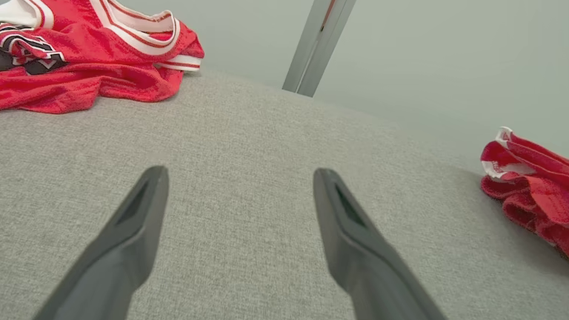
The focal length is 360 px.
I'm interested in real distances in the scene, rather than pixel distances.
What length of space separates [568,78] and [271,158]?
32.41 inches

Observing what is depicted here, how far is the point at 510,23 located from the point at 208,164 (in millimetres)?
751

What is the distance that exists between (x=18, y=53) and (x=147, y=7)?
0.485 metres

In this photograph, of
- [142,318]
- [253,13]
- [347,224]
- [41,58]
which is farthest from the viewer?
[253,13]

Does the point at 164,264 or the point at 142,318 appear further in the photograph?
the point at 164,264

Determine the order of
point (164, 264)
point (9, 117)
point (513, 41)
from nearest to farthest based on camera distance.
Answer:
point (164, 264)
point (9, 117)
point (513, 41)

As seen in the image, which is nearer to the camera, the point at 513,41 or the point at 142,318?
the point at 142,318

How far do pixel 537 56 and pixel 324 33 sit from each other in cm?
44.2

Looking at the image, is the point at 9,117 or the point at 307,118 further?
the point at 307,118

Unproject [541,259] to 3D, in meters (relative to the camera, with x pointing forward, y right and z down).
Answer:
(0.340, 0.220, 0.086)

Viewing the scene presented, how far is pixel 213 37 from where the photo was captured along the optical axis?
0.745 metres

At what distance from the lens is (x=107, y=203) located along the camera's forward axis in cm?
21.9

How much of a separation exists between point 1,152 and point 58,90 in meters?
0.073

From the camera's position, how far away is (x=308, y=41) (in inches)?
30.14

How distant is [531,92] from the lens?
856 mm

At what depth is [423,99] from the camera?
851 mm

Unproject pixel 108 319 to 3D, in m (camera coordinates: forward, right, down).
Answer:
(0.063, -0.033, 0.030)

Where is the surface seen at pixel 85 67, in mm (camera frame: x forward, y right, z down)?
(300, -177, -83)

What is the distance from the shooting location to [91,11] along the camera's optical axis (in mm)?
366

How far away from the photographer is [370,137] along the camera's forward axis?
0.433 m

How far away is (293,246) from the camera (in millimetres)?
248

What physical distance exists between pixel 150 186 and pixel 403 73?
80.3cm

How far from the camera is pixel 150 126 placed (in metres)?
0.299
